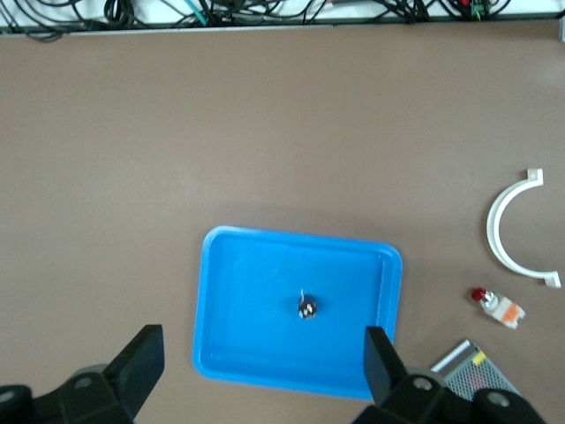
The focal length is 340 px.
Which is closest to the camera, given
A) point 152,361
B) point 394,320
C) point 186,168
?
point 152,361

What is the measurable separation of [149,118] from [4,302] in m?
0.43

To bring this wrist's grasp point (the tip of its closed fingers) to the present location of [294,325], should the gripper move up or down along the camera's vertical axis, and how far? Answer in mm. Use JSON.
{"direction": "down", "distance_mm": 129}

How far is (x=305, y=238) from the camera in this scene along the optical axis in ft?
1.89

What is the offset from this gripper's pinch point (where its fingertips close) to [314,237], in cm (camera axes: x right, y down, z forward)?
(6.0, -2.6, 41.4)

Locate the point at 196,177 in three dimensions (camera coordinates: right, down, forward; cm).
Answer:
(-15.6, -6.8, 60.2)

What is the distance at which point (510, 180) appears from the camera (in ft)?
1.90

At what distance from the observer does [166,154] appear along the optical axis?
23.79 inches

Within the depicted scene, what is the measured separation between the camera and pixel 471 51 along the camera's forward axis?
0.58 metres

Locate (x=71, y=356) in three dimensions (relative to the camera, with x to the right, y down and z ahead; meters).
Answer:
(-0.387, 0.255, 0.615)

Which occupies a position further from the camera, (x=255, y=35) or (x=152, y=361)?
(x=255, y=35)

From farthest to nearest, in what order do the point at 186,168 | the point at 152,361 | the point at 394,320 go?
the point at 186,168 → the point at 394,320 → the point at 152,361

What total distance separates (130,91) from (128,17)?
0.420 ft

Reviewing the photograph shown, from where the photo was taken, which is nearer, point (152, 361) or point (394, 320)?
point (152, 361)

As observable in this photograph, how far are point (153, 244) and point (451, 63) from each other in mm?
607

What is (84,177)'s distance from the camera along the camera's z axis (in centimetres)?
61.1

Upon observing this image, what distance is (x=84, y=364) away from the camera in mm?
615

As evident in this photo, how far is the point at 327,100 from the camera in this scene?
0.59 m

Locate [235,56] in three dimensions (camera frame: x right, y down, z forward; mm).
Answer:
(-88, -278, 597)

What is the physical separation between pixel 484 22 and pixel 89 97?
0.70 metres

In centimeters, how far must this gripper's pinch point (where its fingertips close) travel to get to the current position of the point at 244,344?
47.0

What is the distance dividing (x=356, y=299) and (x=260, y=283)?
6.59 inches

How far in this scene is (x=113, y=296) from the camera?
611mm

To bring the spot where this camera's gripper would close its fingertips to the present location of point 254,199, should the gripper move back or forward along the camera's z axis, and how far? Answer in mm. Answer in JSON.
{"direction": "forward", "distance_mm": 434}

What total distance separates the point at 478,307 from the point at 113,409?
0.63 meters

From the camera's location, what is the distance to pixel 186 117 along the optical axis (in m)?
0.60

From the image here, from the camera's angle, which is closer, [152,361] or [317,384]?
[152,361]
